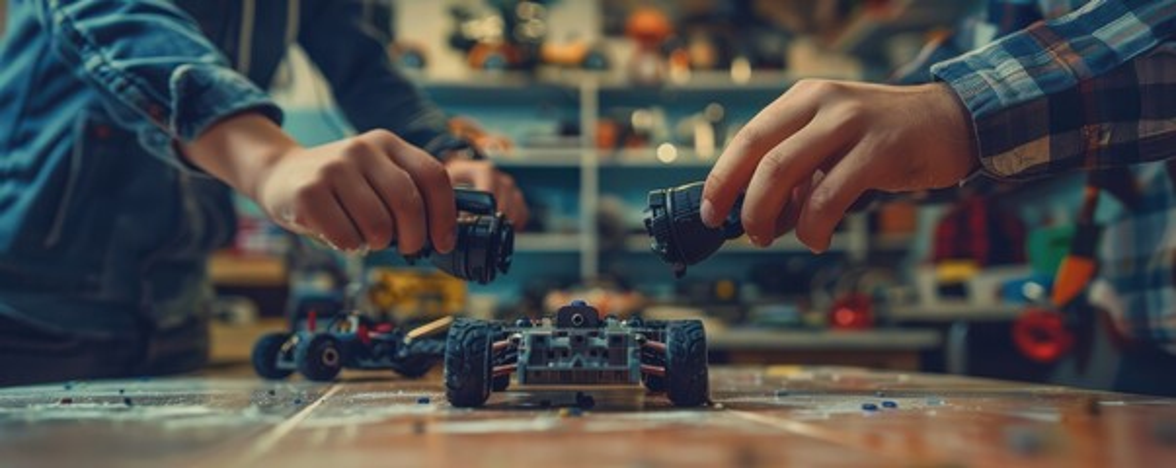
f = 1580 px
From the lens, the toy car tire at (469, 363) is about 1.05 m away.
From where the picture was taken, the spot at pixel (246, 6) is about 1.47 m away.
The depth of the spot at pixel (359, 156) is 1.08 m.
From where the picture was taken, the small toy truck at (576, 355) is about 1.05 m away.
From the toy car tire at (469, 363) to the small toy truck at (576, 355) it is 0.07 m.
Measured from the camera, the spot at pixel (143, 353) is 1.49 m away.
Measured point to point, the spot at pixel (246, 6) and the spot at pixel (143, 353) are 0.34 m apart.
